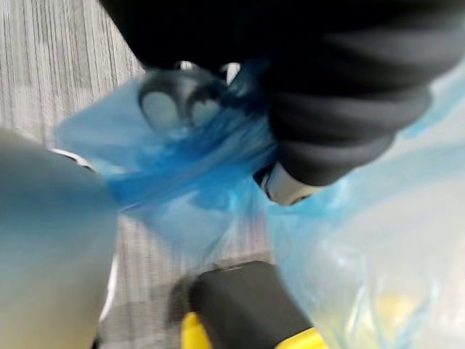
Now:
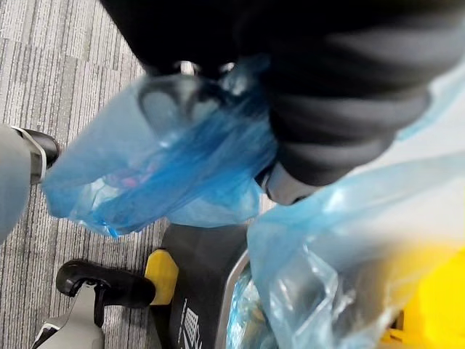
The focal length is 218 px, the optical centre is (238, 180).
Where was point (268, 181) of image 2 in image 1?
on the gripper
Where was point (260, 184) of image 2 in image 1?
on the gripper
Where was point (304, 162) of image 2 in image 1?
on the gripper
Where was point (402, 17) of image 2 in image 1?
on the gripper
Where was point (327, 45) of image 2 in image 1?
on the gripper
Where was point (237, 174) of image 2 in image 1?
moved
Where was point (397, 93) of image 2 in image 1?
on the gripper
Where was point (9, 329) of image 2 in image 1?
out of view
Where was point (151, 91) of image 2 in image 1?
on the gripper
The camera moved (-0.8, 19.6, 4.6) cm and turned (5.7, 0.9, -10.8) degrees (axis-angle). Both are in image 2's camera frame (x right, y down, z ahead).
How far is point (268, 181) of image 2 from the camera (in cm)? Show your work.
Same point in image 1: it moves with the camera, so can't triangulate
Estimated depth ≈ 9.9 cm
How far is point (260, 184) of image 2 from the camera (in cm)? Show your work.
Same point in image 1: it moves with the camera, so can't triangulate
Estimated depth ≈ 10.7 cm
